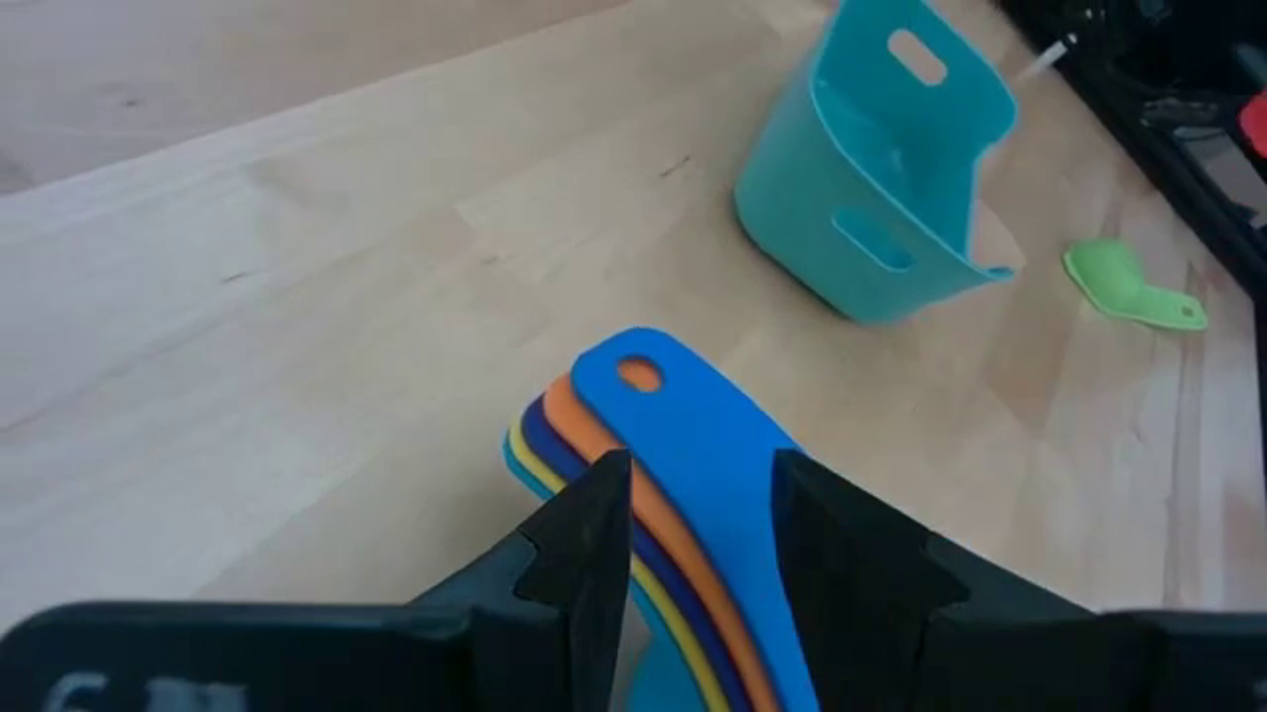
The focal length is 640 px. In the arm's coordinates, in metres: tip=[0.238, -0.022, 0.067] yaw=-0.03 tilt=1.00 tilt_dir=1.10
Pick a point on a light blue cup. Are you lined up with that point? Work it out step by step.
Light blue cup: pixel (856, 188)
Spot straight below the gripper: (669, 488)
Error right in the picture: about 0.079 m
Error up in the picture: about 0.116 m
Picture right, in the arm's axes = (cos(yaw), sin(yaw)) = (cos(-0.03), sin(-0.03)) = (1.000, -0.030)
Picture up, in the arm's axes = (-sin(yaw), cos(yaw)) = (0.030, 1.000)
Move = error right * picture right + error up * picture up = 0.079 * (1.000, -0.030) + 0.116 * (0.030, 1.000) = (0.082, 0.114) m
Goal = tip + move = (0.238, -0.022) + (0.082, 0.114) = (0.320, 0.092) m
Length of the move = sqrt(0.082^2 + 0.114^2) = 0.140 m
Lined up (within 0.02 m)? 0.140 >= 0.02, so no
